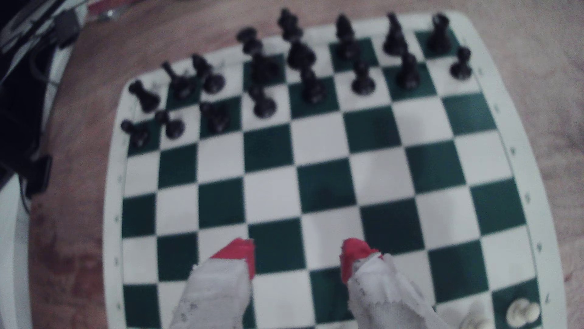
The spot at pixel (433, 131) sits 23.7 cm from the camera.
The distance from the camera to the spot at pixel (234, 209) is 24.1 cm.
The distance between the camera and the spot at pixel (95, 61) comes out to 33.9 cm.
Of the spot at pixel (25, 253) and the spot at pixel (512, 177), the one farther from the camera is the spot at pixel (25, 253).
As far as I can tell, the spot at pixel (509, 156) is 21.9 cm from the camera.
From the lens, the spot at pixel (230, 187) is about 24.8 cm away.
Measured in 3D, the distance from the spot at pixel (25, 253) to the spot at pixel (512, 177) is 43.2 cm.
